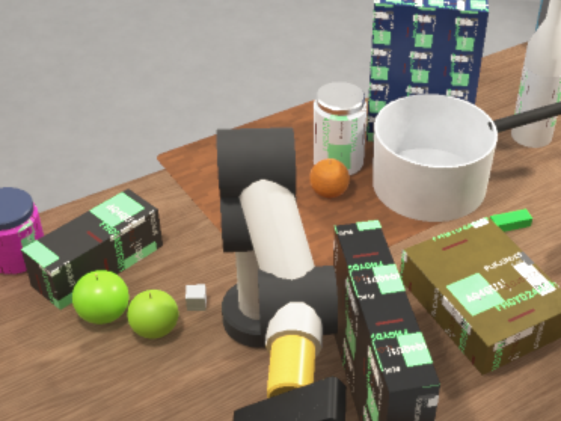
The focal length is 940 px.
Q: What distance is pixel x=406, y=352 from the camera at? Answer in a sentence.
A: It's roughly 1.06 m from the lens.
Q: Quick one: how much further out is the jar seen at x=5, y=228 than pixel x=279, y=377? Answer in a sentence.
A: That's about 0.31 m.
Q: Between pixel x=279, y=377 and the box seen at x=486, y=295, how far is it? Answer in a sentence.
A: It's about 0.38 m.
